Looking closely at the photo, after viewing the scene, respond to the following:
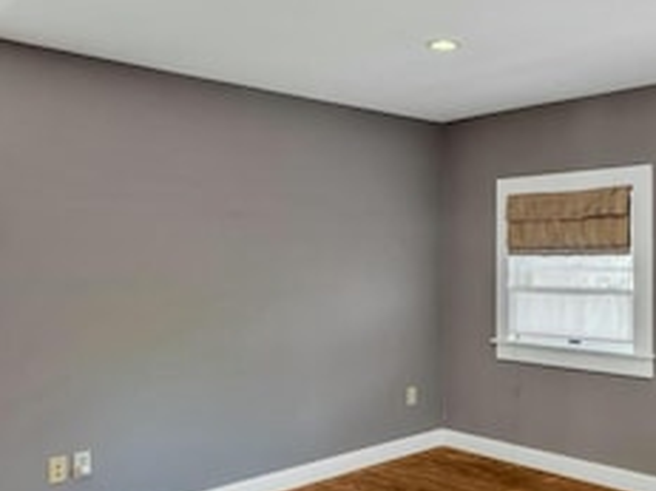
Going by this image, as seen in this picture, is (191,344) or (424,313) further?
(424,313)

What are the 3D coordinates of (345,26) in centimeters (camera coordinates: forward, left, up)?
(330, -12, 97)

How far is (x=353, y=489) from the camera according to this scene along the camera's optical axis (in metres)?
4.55

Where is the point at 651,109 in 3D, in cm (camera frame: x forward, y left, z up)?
(401, -194, 81)

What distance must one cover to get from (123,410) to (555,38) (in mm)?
2888

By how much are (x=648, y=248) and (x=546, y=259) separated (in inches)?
33.2

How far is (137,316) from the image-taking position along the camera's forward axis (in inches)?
165

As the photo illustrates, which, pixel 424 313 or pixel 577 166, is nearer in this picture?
pixel 577 166

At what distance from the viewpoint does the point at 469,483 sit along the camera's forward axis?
4.48m

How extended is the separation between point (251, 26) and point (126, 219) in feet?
4.36

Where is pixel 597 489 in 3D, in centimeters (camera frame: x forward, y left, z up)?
(418, -167, -150)

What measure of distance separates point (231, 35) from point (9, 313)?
167cm

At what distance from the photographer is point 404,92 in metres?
4.51

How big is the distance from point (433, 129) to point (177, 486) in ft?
9.70

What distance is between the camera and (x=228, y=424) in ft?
14.5

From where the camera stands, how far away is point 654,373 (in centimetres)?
397

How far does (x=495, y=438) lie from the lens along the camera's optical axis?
5001 mm

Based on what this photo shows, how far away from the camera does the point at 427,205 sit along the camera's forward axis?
17.7ft

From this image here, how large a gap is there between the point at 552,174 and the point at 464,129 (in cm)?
92

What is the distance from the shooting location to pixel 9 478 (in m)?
3.83
